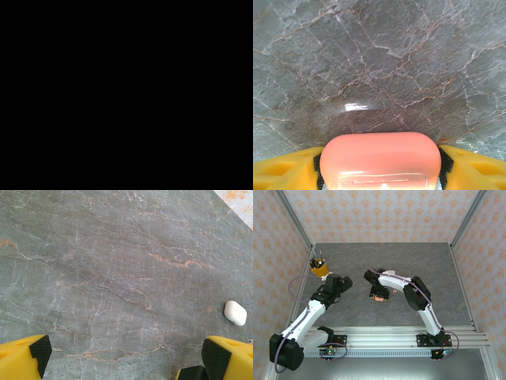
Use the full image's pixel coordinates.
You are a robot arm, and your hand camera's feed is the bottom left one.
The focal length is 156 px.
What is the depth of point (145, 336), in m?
0.258
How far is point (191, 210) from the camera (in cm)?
38.1
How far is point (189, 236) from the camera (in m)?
0.358
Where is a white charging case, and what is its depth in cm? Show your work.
Position in the image: (235, 313)
Opposite edges: (225, 305), (245, 321)
Size in pixels = √((245 − 225)² + (321 − 305)²) = 26 px
Physical size ≈ 6.1 cm
Depth = focal length × physical size ÷ size in pixels = 156 × 6.1 ÷ 26 = 36.6 cm
